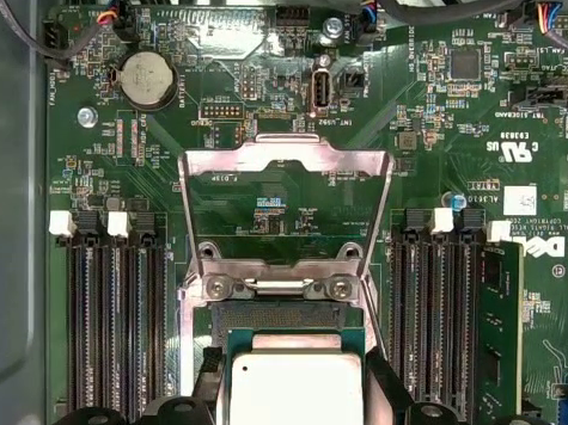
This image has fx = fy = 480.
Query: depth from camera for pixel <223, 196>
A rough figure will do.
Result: The camera is 18 centimetres from pixel <223, 196>.
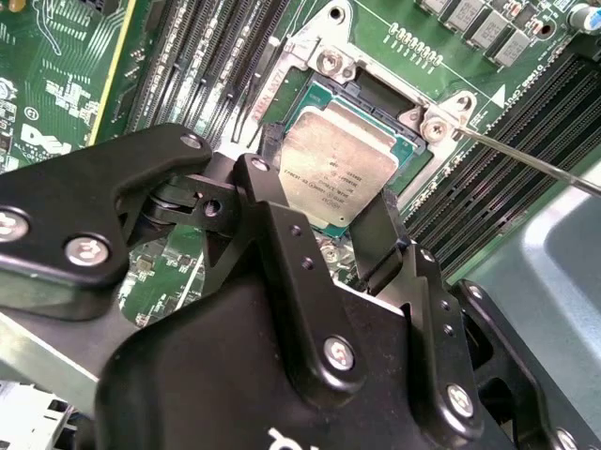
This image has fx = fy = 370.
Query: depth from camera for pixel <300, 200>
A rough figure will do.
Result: The camera is 15 centimetres from pixel <300, 200>.
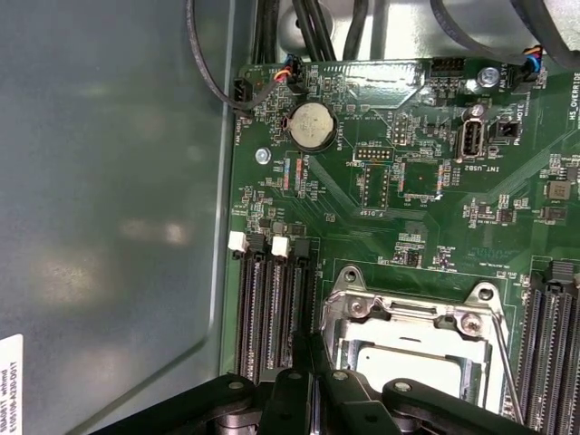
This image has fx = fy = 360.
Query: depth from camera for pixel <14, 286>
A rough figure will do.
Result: The camera is 8 centimetres from pixel <14, 286>.
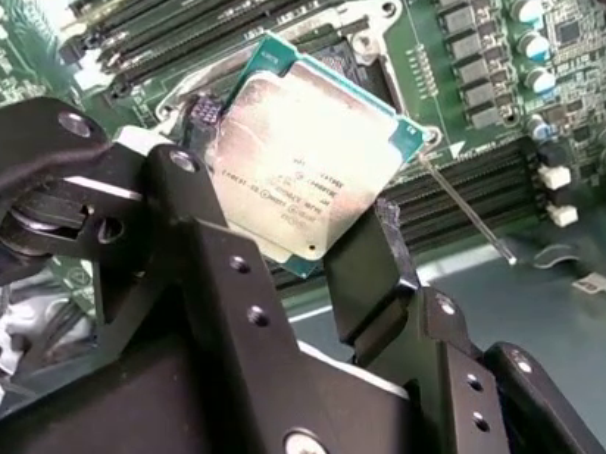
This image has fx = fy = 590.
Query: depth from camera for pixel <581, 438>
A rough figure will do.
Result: The camera is 11 centimetres from pixel <581, 438>.
